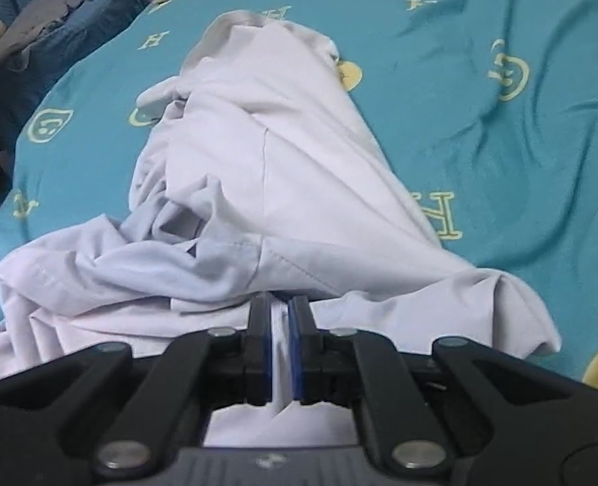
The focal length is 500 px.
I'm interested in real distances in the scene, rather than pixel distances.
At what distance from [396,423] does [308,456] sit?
0.014 m

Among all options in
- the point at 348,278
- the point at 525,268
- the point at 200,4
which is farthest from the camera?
the point at 200,4

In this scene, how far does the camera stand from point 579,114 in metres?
0.365

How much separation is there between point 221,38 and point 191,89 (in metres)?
0.128

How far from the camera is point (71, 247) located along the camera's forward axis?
26.1 centimetres

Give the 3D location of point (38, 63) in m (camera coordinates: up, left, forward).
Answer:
(0.381, 0.566, 0.942)

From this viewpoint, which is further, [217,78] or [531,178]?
[217,78]

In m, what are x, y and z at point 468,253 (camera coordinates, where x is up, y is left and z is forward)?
(-0.008, -0.107, 0.306)

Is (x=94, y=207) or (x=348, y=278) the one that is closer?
(x=348, y=278)

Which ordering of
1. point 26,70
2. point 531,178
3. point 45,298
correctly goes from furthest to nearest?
1. point 26,70
2. point 531,178
3. point 45,298

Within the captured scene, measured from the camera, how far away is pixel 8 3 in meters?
1.148

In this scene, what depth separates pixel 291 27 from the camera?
0.491m

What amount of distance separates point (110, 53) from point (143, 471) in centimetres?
79.1

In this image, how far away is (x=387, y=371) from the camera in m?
0.084

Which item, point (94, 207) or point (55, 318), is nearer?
point (55, 318)

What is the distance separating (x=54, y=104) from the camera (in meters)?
0.658

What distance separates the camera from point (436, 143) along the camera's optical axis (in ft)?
1.256

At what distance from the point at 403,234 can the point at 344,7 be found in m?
0.467

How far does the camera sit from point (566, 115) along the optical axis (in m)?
0.372

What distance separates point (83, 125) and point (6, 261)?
0.374 metres

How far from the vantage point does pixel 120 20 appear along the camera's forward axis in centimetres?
104.6

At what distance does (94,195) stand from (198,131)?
161 mm

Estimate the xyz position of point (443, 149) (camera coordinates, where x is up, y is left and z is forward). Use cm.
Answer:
(7.1, -11.3, 37.7)
